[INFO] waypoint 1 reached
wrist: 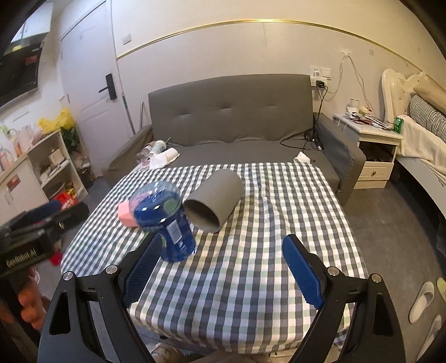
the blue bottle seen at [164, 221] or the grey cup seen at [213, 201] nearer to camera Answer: blue bottle
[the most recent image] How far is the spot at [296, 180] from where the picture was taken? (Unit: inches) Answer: 14.4
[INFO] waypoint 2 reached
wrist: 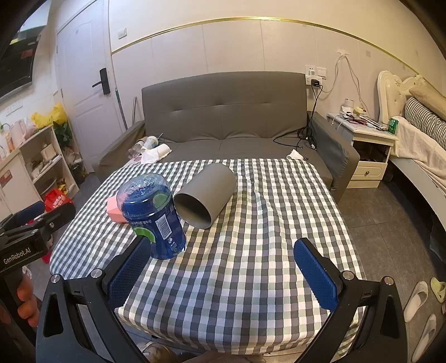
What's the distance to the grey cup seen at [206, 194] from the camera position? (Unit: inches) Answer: 9.5
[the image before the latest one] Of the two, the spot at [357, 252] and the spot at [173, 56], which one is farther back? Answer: spot at [173, 56]
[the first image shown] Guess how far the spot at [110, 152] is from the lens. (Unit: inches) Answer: 59.9
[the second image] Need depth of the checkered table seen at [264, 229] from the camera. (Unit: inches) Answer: 10.0
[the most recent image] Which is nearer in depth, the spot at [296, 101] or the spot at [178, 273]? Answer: spot at [178, 273]
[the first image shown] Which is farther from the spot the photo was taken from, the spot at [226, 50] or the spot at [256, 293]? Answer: spot at [226, 50]
